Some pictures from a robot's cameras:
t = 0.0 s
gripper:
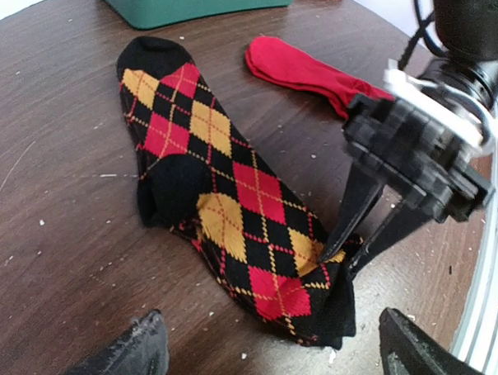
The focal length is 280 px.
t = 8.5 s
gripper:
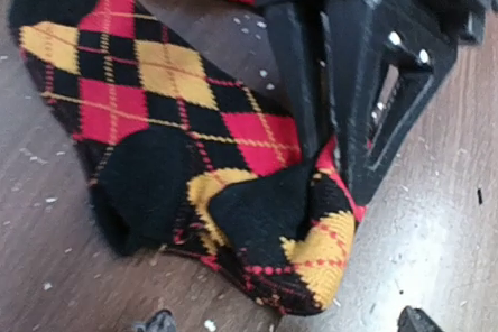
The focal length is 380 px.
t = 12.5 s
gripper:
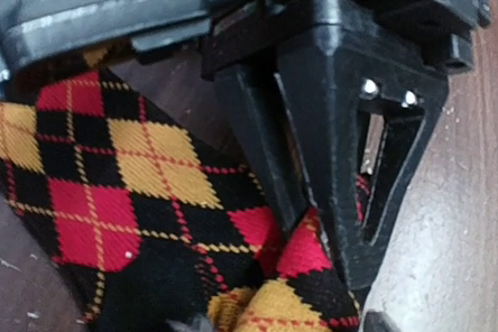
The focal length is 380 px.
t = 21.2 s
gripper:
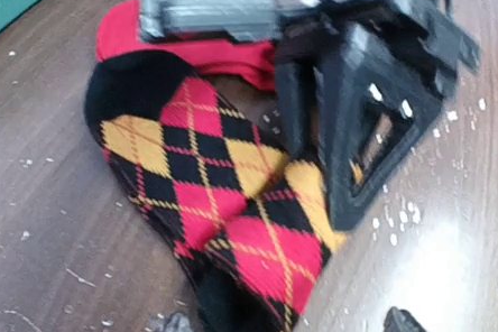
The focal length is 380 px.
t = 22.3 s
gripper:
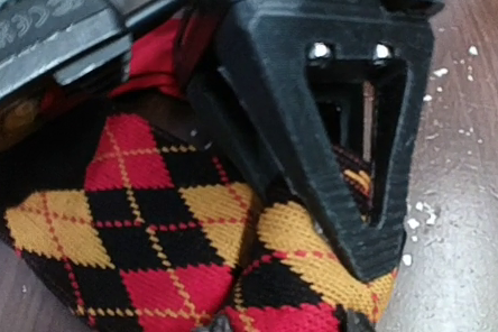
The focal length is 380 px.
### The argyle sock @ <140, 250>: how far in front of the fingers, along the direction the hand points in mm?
around 24 millimeters

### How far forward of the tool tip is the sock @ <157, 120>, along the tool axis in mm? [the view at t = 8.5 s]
around 92 millimeters

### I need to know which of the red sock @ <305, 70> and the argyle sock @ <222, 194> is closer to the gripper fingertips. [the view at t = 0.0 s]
the argyle sock

